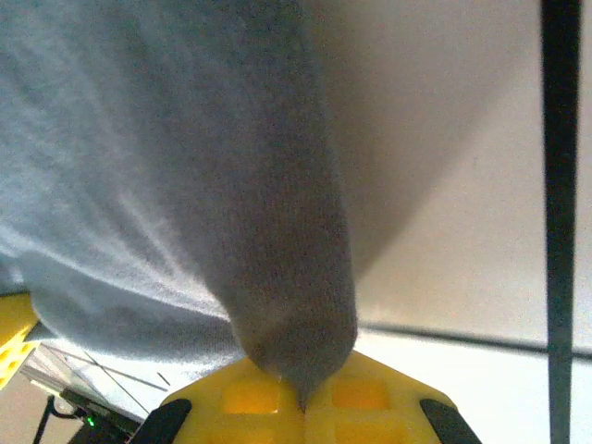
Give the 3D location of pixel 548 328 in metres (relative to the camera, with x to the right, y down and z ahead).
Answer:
(0.050, 0.020, 0.072)

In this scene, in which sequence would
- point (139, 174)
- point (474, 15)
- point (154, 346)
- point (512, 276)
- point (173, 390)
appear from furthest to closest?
point (173, 390), point (154, 346), point (139, 174), point (512, 276), point (474, 15)

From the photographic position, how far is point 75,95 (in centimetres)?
8.4

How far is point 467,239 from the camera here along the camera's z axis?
67 mm

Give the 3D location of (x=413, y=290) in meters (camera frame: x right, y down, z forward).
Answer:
(0.026, 0.014, 0.081)

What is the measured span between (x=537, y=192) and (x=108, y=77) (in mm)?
83

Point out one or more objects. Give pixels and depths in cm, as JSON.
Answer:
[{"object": "fabric", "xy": [268, 231], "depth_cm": 7.7}]

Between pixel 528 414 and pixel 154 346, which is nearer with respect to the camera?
pixel 528 414

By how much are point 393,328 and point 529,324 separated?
0.031 metres

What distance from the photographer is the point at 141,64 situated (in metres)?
0.069

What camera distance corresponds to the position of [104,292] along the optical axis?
15.0cm

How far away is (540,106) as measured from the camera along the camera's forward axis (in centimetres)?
4.8

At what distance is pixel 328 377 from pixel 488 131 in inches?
2.03

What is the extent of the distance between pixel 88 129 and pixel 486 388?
11.9 cm

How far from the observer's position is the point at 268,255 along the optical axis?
80mm

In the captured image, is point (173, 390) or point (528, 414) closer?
point (528, 414)

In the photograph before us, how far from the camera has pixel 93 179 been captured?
0.327ft

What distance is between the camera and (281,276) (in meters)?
0.080
